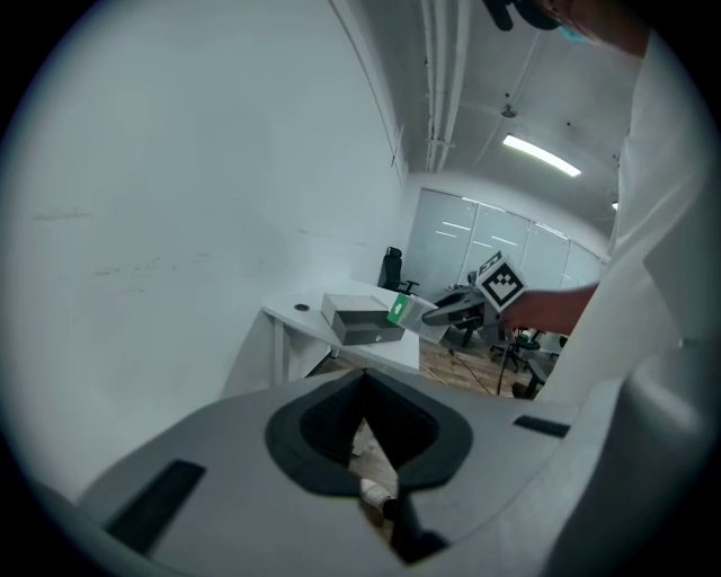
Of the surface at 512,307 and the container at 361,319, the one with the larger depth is the container at 361,319.
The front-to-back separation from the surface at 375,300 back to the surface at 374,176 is 470 mm.
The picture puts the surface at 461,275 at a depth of 2531 mm.
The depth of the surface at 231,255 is 386 mm.
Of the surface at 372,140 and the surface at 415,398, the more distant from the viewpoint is the surface at 372,140.
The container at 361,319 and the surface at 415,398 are 517 mm apart.
